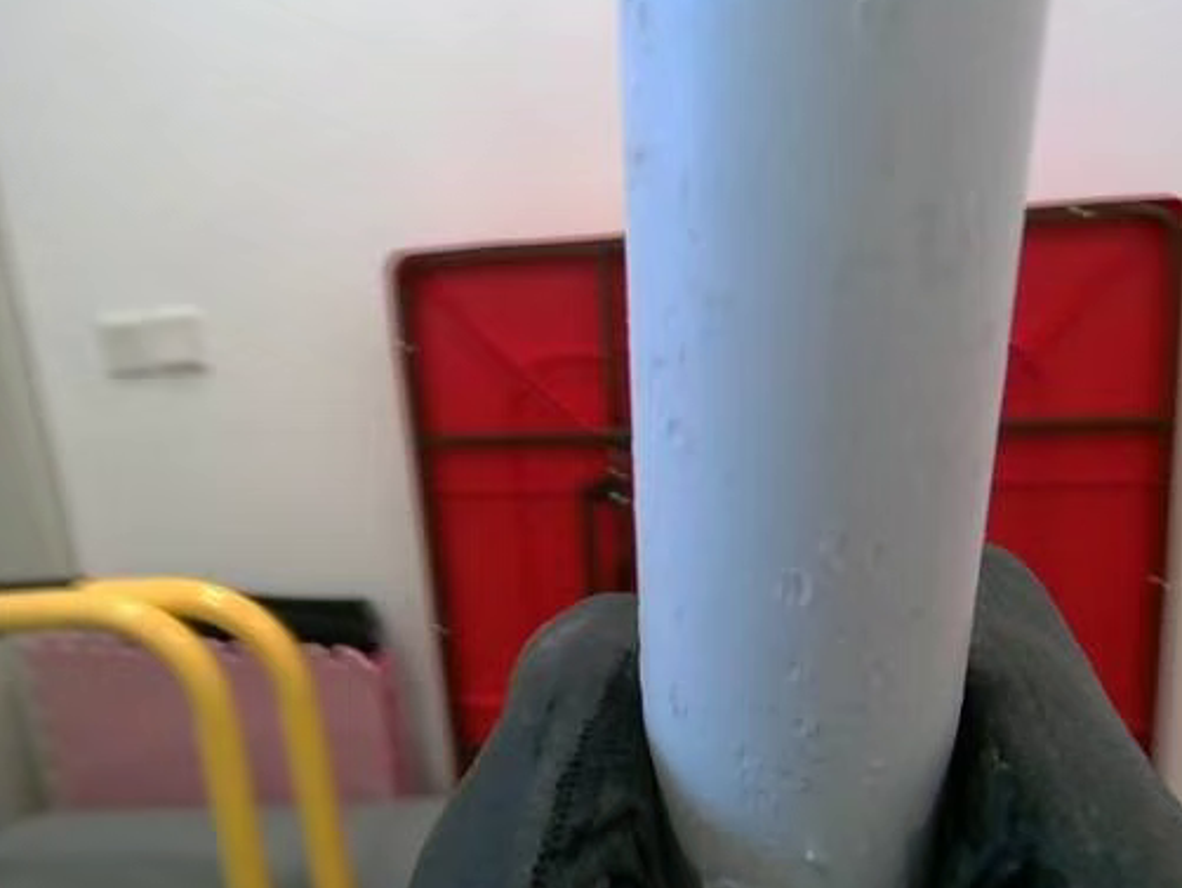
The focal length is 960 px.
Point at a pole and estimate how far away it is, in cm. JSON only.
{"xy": [827, 85], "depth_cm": 6.0}
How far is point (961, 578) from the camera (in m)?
0.062
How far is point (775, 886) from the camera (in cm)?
6.4
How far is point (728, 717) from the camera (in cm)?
6.2
